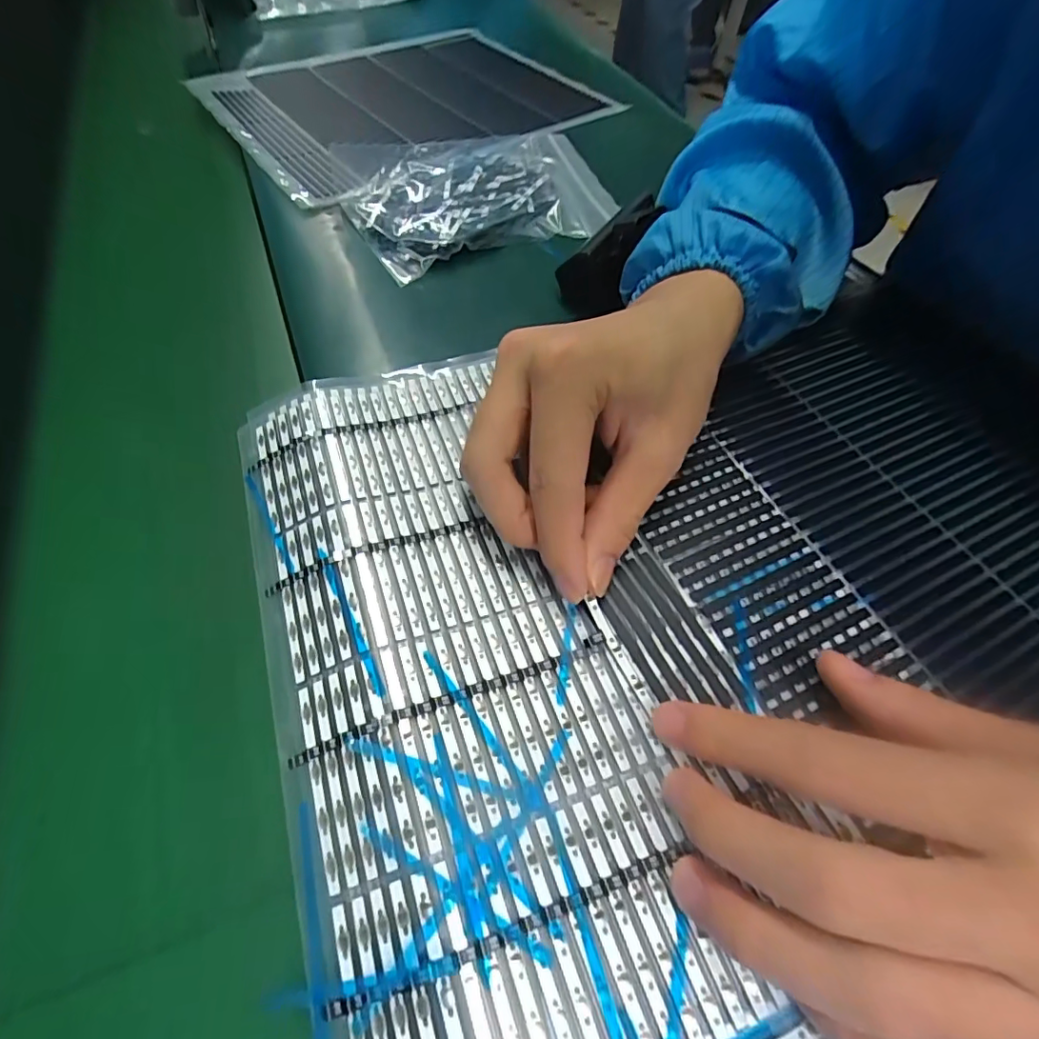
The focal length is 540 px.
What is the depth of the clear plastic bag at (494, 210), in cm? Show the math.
Edges: (346, 218), (615, 201)
Actual size ~ 18.9 cm
Apparent size = sqrt((615 - 346)**2 + (218 - 201)**2) = 270 px
Depth = focal length * actual size / apparent size = 540 * 18.9 / 270 = 37.8 cm
